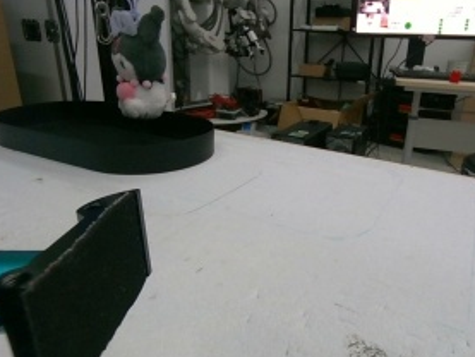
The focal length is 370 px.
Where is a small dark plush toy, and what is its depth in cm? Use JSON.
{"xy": [139, 55], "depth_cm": 41.7}
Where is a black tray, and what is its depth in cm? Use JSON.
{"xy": [66, 141], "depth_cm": 37.5}
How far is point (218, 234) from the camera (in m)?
0.27
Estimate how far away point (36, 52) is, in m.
2.05
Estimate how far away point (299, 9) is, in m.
3.17
